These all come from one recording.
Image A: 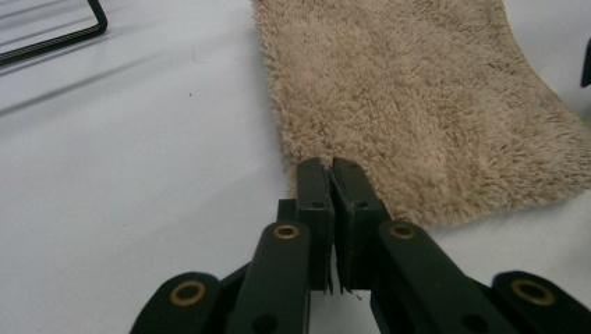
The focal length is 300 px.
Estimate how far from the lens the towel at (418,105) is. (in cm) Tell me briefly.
Estimated at 12.4 centimetres.
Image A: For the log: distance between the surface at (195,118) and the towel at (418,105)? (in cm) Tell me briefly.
About 9.4 centimetres apart.
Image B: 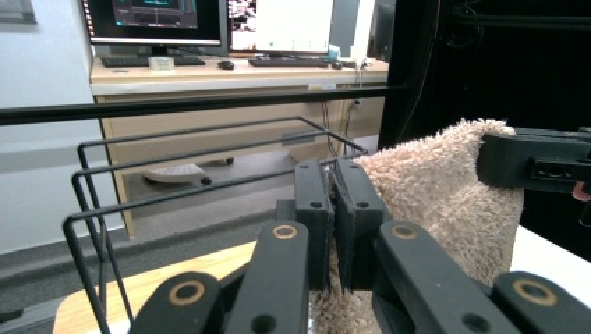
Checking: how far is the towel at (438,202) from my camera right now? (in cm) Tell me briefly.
Around 14.8 centimetres.
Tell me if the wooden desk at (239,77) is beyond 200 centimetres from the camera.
No.
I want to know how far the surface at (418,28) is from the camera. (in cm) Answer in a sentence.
The camera is 135.8 centimetres from the surface at (418,28).
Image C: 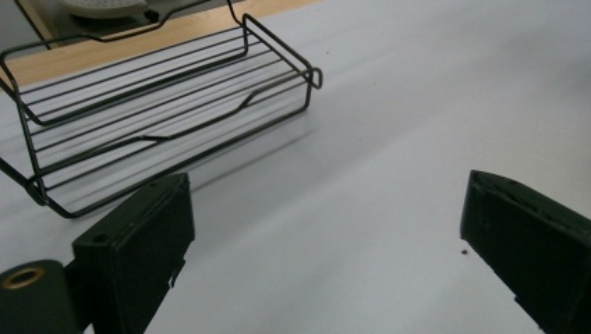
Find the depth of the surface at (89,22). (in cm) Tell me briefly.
Roughly 150.5 centimetres.
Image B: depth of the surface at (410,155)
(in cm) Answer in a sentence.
It's roughly 14.3 centimetres from the lens.
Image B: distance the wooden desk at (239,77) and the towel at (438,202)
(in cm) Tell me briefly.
130.9 centimetres
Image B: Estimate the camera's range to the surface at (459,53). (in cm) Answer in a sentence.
It's roughly 139.7 centimetres from the lens.
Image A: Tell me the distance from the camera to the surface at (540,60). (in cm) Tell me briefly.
Somewhere near 17.3 centimetres.
